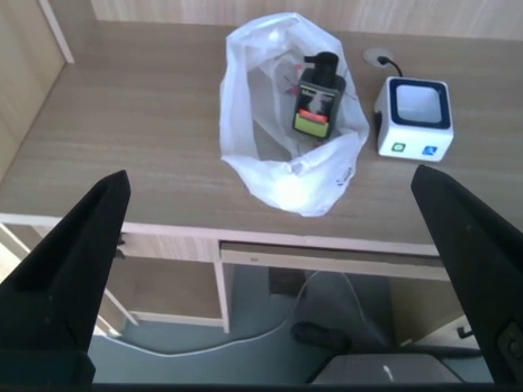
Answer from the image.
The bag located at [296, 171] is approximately 21.5 centimetres in width.
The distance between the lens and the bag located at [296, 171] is 41.8 centimetres.
